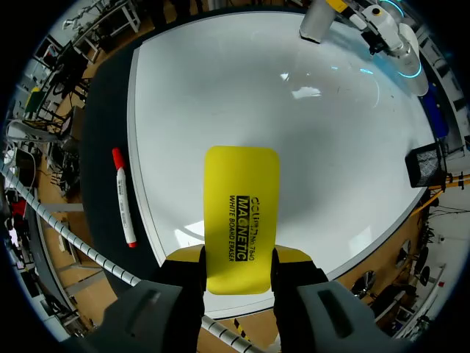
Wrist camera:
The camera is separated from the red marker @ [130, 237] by 16.8 cm.
